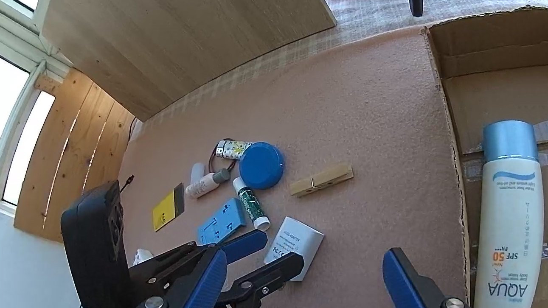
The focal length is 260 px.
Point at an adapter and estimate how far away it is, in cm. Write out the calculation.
Pixel: (295, 243)
Edge pixels: (273, 240), (313, 260)
Size in pixels = sqrt((313 - 273)^2 + (260 - 240)^2) = 45 px
Actual size: about 3.8 cm
Distance from the camera = focal length * actual size / size in pixels = 260 * 3.8 / 45 = 22.0 cm
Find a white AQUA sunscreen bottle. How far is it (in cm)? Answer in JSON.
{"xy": [507, 222], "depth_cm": 12.1}
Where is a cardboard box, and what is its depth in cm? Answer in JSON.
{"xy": [514, 93], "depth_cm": 16.0}
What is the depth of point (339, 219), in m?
0.22
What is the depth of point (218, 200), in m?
0.31
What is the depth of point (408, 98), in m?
0.22
